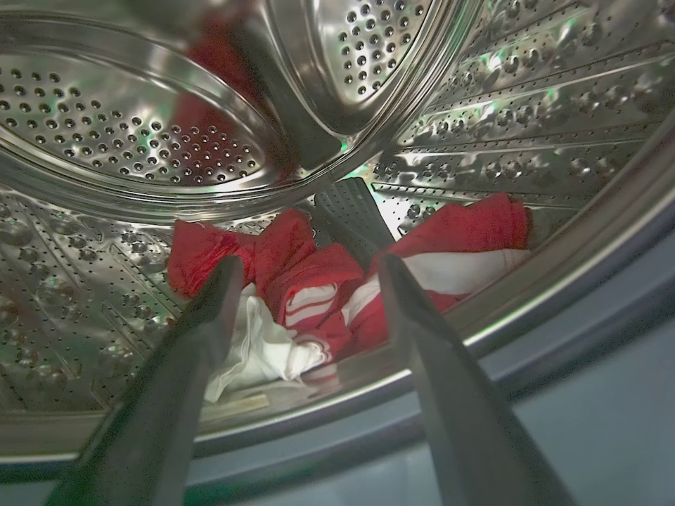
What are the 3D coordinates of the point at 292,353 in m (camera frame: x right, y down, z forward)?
(-0.027, 0.061, 0.211)

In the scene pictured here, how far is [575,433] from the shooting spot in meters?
0.14

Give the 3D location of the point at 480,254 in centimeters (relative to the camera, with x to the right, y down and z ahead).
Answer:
(9.5, 0.1, 23.7)

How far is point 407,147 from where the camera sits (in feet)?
1.28

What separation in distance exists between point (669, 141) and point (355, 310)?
175mm

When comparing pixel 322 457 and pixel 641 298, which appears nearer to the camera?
pixel 641 298

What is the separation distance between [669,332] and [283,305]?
192mm

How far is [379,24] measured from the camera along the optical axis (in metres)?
0.34

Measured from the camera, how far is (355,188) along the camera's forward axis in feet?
1.31

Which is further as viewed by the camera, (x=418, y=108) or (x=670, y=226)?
(x=418, y=108)

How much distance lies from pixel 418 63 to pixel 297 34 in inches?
5.34

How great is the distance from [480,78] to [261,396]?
1.129 ft

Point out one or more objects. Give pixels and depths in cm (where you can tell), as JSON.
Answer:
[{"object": "shiny perforated steel drum", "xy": [10, 281]}, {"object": "clothes", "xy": [461, 224], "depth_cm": 26.0}, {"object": "dark ribbed paddle", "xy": [356, 210], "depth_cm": 37.4}]

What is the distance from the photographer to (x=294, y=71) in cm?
34.9

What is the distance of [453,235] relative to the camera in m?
0.26

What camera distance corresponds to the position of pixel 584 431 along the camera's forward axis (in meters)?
0.14

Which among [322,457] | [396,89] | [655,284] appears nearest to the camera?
[655,284]

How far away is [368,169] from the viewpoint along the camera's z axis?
41.1 centimetres
